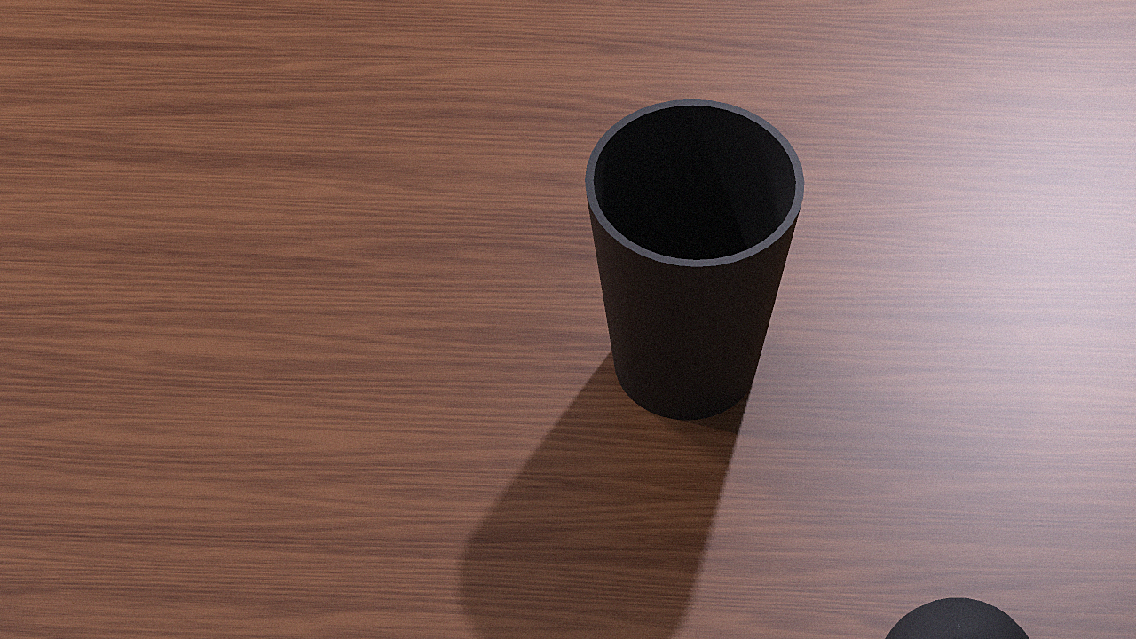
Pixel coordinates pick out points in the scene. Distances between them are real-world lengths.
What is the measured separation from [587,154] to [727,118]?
13.4 centimetres

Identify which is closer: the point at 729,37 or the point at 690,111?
the point at 690,111

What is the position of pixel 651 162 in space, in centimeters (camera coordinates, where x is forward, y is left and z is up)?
(108.3, -3.1, 5.7)

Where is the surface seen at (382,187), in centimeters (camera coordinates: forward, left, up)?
(118.3, 7.4, 5.2)

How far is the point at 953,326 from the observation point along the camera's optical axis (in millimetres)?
1141

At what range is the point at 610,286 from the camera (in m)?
1.064

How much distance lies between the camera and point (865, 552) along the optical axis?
1.078 meters

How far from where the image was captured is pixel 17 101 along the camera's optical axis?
47.69 inches

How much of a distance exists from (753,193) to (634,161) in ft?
0.151

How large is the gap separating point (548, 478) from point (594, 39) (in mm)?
221

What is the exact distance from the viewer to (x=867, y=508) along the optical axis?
1089 mm

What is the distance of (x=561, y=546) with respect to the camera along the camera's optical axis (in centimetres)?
107.9

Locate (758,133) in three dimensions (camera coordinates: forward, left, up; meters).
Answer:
(1.065, -0.068, 0.067)

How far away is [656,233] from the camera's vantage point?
43.71 inches

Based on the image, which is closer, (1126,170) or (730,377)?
(730,377)

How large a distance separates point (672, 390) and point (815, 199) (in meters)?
0.126

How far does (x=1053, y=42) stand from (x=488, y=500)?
324mm

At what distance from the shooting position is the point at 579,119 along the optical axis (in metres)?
1.205

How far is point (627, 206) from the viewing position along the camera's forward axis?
1090mm

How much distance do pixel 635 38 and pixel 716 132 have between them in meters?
0.167

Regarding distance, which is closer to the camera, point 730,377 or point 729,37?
point 730,377
